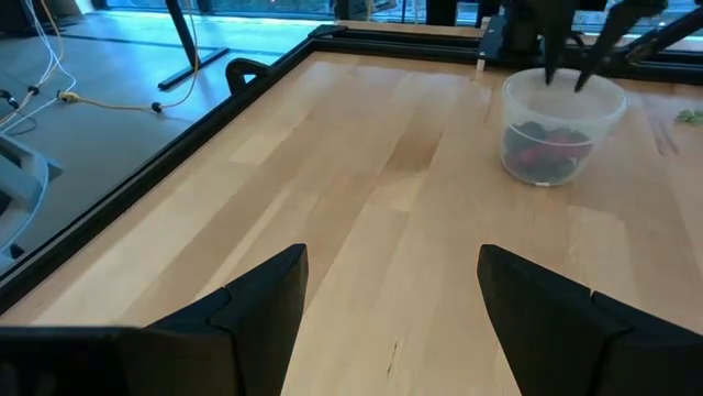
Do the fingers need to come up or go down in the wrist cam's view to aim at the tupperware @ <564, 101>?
up
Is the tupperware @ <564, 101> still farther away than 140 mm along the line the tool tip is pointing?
Yes.
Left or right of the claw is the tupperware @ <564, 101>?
right
